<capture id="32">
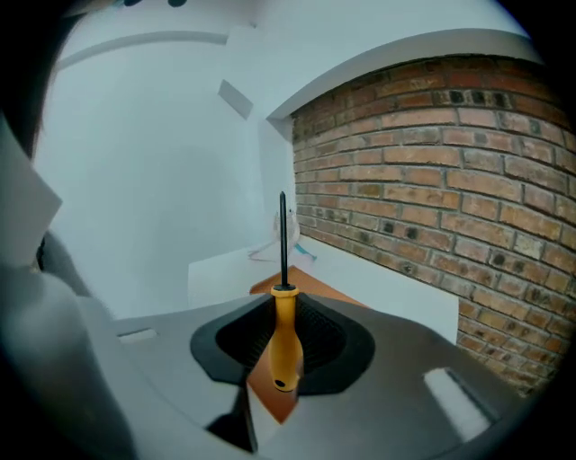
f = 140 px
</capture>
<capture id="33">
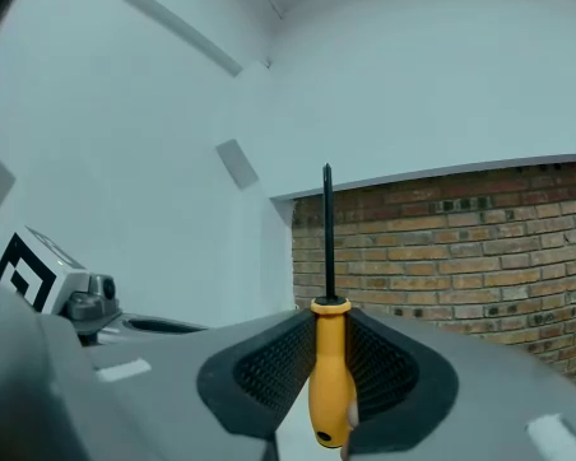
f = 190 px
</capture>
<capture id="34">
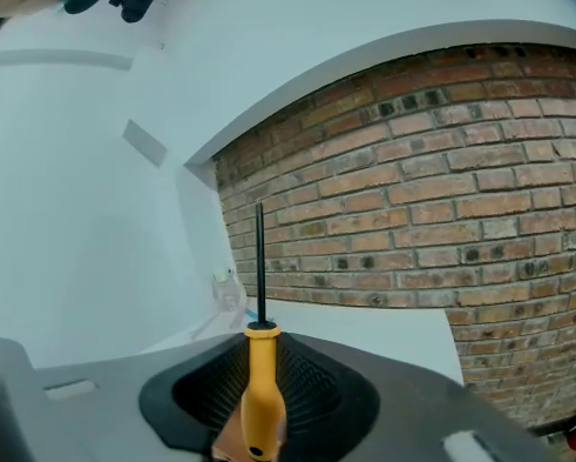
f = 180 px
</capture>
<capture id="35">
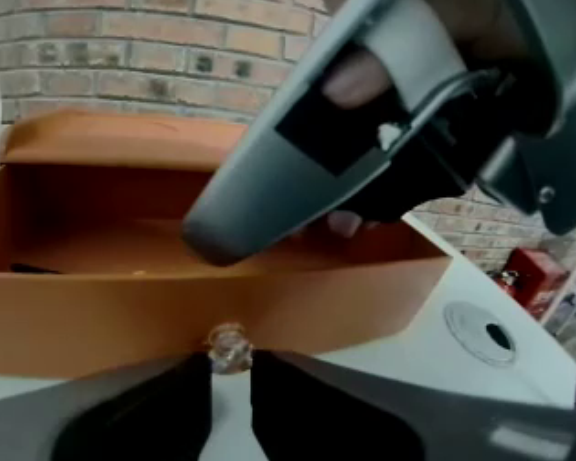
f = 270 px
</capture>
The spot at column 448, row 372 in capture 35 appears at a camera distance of 0.15m.
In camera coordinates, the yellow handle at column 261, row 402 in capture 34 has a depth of 0.08m.
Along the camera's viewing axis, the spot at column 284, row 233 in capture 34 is 0.64m out.
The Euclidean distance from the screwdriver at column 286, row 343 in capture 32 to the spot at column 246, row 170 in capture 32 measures 0.74m.
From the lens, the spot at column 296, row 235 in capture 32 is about 0.69m away.
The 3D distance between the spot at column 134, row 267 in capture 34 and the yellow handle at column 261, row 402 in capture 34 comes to 0.67m.
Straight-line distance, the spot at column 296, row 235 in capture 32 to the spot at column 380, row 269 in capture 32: 0.41m.
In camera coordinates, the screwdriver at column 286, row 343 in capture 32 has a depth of 0.10m.
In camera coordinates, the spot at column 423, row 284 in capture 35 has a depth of 0.15m.
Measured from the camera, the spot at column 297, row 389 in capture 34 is 0.07m away.
